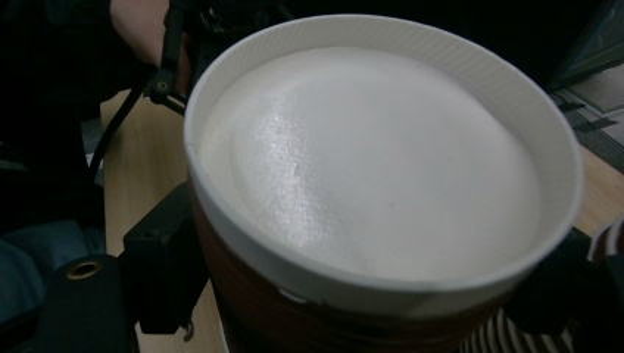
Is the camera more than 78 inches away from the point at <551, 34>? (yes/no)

No

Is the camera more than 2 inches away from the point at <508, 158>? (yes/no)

Yes

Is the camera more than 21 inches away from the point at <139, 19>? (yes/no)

No

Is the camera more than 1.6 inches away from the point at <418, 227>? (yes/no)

Yes

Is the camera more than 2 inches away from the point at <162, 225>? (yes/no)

Yes

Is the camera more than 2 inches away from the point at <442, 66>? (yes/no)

Yes

